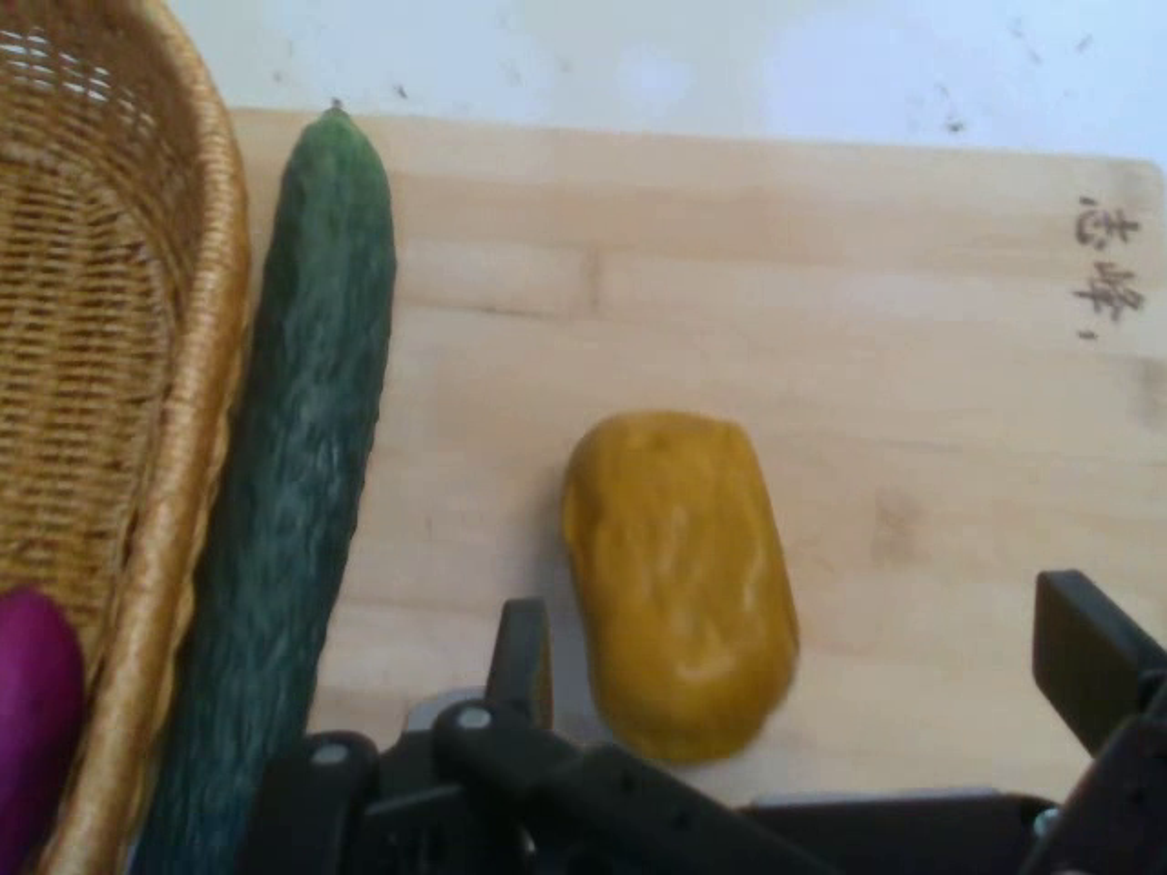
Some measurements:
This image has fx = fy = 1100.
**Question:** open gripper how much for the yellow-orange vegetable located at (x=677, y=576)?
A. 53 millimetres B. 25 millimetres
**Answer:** A.

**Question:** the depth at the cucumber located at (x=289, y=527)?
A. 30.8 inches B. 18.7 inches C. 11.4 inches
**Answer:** C.

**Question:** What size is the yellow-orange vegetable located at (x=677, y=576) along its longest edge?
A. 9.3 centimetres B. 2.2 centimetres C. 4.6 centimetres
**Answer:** A.

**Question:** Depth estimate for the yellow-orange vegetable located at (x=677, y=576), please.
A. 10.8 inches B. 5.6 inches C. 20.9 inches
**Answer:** A.

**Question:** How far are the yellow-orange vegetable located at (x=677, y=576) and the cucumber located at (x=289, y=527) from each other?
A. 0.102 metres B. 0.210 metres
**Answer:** A.

